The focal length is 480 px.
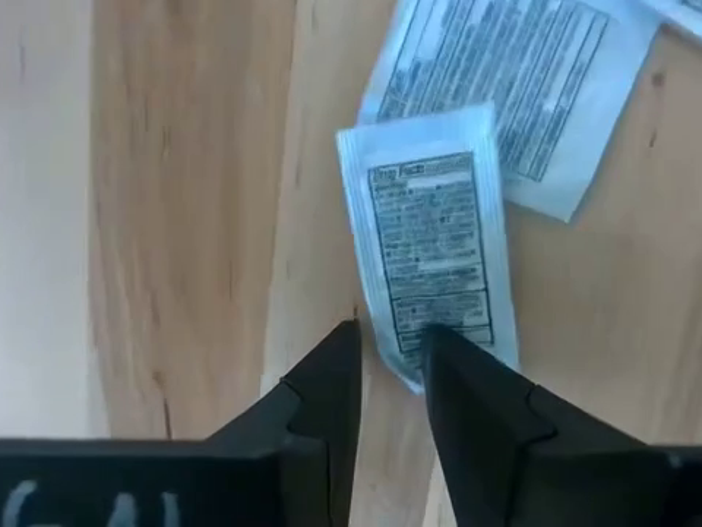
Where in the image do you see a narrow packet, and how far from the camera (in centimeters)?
[435, 251], 10.1 centimeters

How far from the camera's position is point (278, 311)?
0.11 meters

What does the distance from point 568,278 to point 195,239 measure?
83 millimetres

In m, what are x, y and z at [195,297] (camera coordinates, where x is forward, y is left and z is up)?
(0.110, 0.036, -0.008)

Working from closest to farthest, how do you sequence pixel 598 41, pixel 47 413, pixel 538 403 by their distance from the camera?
pixel 538 403
pixel 598 41
pixel 47 413

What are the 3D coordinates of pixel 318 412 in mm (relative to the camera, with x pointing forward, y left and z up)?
(65, 5, -20)

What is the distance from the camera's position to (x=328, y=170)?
10.2 cm

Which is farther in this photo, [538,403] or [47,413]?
[47,413]

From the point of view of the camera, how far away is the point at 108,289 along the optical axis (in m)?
0.11

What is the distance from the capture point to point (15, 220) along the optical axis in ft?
0.36

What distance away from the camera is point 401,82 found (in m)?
0.10

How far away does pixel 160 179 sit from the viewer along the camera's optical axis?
0.10 meters

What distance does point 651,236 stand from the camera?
9.9cm

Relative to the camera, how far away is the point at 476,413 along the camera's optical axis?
0.241 feet

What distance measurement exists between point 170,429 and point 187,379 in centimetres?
1.5

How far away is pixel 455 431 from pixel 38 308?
10.0 centimetres

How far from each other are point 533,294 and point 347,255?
4.2 centimetres
